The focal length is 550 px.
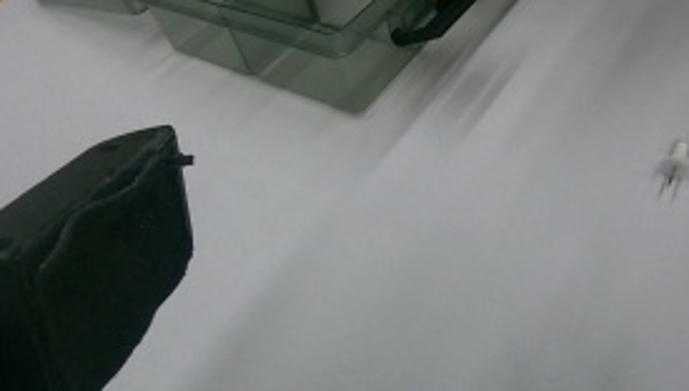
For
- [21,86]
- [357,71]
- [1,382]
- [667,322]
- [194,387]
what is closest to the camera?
[1,382]

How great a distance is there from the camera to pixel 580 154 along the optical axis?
18.6 centimetres

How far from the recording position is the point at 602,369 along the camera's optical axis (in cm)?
14.1

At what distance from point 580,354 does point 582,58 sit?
12.8 cm

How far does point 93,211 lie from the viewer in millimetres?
74

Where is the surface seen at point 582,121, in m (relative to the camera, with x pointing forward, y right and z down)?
(0.195, 0.090, -0.028)

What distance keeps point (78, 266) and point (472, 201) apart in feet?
0.451

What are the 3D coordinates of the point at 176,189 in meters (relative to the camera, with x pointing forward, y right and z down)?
(0.091, -0.027, -0.001)

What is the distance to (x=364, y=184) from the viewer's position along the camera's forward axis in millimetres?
203

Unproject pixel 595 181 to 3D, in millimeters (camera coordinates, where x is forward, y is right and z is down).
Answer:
(177, 86, -5)

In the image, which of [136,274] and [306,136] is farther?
[306,136]

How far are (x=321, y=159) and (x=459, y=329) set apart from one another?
8.9 centimetres

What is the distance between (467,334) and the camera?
157 millimetres

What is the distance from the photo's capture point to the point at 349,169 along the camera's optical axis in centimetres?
20.9

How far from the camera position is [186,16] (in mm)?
243

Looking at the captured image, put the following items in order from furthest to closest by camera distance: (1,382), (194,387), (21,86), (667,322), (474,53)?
(21,86) → (474,53) → (194,387) → (667,322) → (1,382)

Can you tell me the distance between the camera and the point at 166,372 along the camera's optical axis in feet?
0.577

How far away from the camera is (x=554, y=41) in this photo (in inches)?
8.90

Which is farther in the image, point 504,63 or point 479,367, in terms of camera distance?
point 504,63

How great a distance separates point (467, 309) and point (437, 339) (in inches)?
0.51

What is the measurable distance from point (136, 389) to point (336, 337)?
0.063 m

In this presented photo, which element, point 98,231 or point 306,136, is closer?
point 98,231

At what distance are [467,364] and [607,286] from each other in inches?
1.88
